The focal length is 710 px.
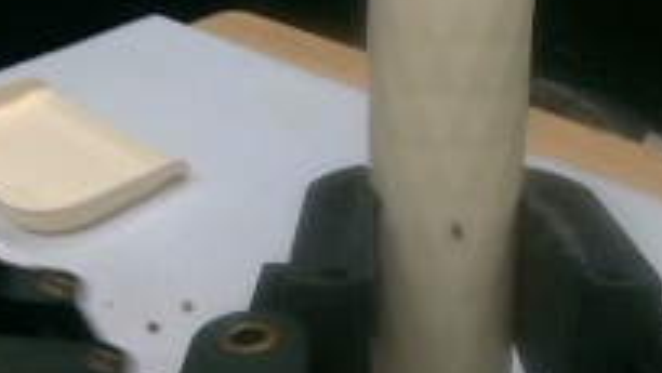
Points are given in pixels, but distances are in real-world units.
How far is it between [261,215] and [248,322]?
1.153 ft

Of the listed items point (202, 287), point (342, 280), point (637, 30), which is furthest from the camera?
point (637, 30)

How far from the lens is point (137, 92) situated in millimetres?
556

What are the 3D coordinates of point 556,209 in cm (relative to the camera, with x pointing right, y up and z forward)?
(2.9, -0.3, 9.0)

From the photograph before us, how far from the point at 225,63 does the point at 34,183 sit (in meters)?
0.20

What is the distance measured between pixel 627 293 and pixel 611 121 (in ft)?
6.11

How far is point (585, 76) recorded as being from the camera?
1.91 meters

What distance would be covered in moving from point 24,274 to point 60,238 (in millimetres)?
285

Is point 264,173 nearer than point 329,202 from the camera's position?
No

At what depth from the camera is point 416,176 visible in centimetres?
9.1

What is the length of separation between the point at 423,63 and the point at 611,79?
193.5 cm

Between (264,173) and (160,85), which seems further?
(160,85)

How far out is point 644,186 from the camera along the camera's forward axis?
0.48m

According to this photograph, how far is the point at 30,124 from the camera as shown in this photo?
511 millimetres

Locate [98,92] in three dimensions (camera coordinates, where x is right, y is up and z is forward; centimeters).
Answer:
(-17.5, 7.1, 55.5)

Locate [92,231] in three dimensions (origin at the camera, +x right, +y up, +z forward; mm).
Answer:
(-135, -26, 412)

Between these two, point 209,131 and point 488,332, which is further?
point 209,131

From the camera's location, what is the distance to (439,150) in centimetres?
8.9

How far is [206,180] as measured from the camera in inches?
17.96

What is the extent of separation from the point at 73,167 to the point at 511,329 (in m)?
0.42

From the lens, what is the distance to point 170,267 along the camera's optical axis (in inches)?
15.24

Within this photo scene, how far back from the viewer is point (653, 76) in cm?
174.9

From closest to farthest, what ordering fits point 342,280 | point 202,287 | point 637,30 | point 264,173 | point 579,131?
point 342,280, point 202,287, point 264,173, point 579,131, point 637,30
